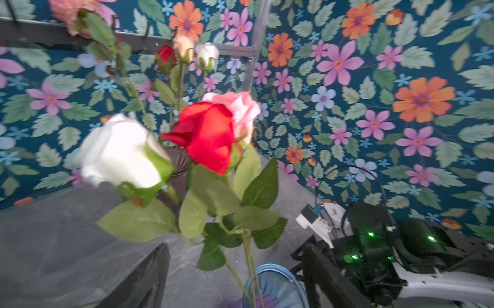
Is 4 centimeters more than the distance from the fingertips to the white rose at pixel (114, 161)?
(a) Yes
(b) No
b
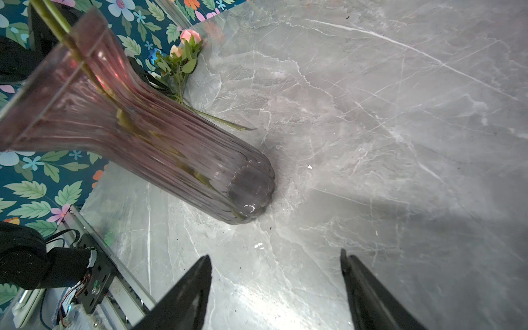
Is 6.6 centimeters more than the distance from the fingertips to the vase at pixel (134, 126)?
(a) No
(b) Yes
a
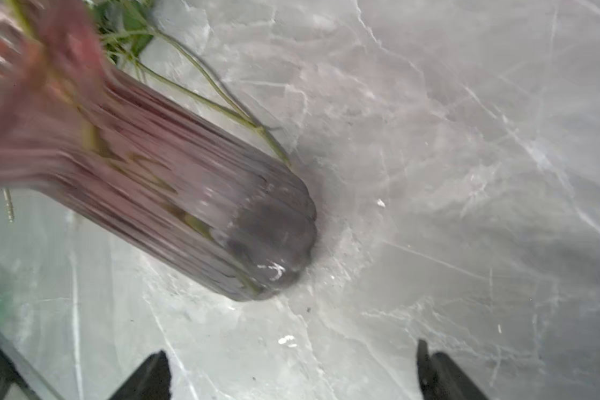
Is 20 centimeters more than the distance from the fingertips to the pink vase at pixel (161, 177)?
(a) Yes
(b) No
a
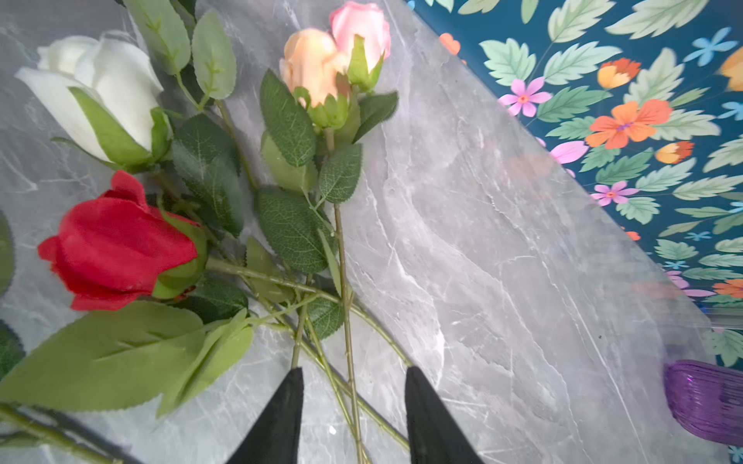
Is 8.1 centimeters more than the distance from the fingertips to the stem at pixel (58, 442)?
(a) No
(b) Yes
a
